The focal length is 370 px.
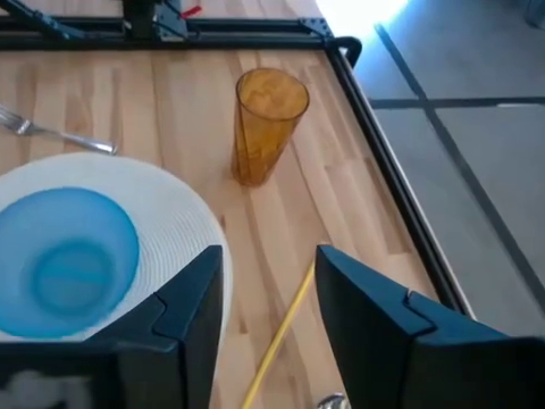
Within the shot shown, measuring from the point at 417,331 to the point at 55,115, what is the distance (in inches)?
24.35

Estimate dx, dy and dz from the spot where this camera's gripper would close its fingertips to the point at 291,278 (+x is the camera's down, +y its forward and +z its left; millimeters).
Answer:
(81, 386, -22)

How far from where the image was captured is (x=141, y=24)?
61.6 centimetres

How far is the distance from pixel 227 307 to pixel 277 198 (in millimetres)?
180

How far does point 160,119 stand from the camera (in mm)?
581

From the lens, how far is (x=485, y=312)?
153.4 cm

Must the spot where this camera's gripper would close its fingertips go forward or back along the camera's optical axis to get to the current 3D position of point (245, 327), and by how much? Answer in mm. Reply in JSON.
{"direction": "forward", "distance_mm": 341}

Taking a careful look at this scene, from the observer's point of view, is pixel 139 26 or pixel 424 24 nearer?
pixel 139 26

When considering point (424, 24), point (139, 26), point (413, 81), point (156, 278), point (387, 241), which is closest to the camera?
point (156, 278)

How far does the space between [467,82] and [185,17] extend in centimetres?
210.3

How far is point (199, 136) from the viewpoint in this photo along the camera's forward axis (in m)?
0.581

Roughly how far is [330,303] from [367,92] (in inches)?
82.90

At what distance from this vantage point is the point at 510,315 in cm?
155.5

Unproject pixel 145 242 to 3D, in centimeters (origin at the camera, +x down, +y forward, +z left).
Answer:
(5.0, 47.4, 16.7)

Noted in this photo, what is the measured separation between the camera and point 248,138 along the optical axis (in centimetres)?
46.3

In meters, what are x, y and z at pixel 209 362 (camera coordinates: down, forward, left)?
(0.035, 0.081, 0.014)

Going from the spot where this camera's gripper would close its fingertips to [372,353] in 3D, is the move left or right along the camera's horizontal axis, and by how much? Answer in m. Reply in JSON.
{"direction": "right", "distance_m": 0.019}

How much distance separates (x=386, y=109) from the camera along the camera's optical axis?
2009mm

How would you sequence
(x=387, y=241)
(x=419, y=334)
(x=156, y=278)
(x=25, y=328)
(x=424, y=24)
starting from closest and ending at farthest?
1. (x=419, y=334)
2. (x=25, y=328)
3. (x=156, y=278)
4. (x=387, y=241)
5. (x=424, y=24)

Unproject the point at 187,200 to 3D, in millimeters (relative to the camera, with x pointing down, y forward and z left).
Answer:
(-6, 518, 121)

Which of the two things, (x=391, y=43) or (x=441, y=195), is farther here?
(x=391, y=43)

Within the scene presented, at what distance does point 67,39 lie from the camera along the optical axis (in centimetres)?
59.7

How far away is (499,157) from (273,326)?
6.500 ft

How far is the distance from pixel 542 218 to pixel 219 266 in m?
2.184

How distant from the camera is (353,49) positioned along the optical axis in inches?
29.68

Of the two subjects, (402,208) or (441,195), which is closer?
(402,208)

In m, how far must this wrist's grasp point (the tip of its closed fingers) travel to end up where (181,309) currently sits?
0.047
